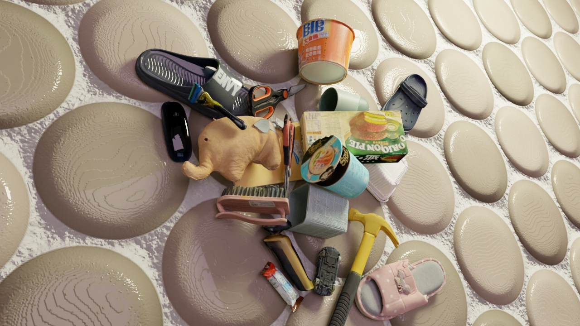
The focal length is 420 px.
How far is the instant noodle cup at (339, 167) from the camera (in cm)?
88.0
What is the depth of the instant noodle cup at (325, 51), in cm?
104.2
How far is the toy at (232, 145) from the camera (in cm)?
84.4
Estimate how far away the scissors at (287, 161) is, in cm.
89.6
